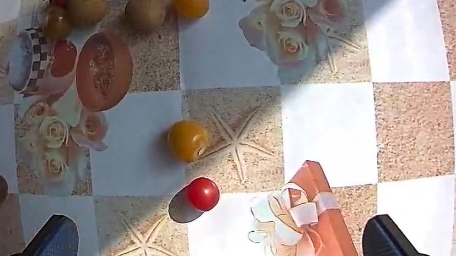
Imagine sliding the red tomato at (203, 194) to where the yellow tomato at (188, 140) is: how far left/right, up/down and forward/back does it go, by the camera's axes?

0.8 cm left, 3.1 cm up, 0.1 cm back.

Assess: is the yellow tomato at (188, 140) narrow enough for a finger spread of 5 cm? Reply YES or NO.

YES.

